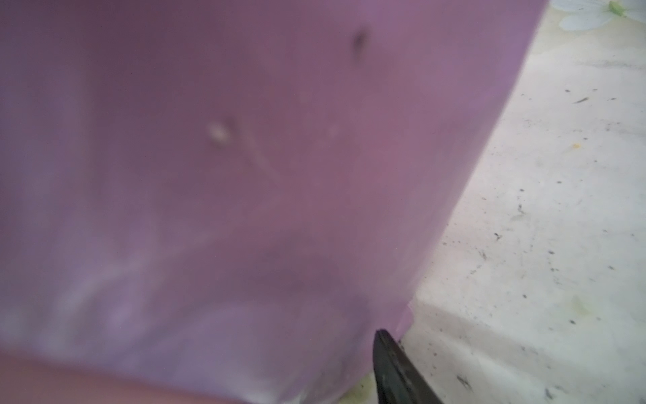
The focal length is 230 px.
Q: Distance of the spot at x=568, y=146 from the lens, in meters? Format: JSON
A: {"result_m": 0.167}
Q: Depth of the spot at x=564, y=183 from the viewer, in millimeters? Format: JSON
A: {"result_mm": 154}
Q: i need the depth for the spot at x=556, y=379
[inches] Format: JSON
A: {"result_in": 4.3}
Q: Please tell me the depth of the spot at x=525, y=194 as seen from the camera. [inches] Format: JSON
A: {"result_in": 6.2}
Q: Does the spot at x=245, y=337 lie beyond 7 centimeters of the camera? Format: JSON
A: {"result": true}
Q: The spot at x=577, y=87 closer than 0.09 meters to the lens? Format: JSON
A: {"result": false}
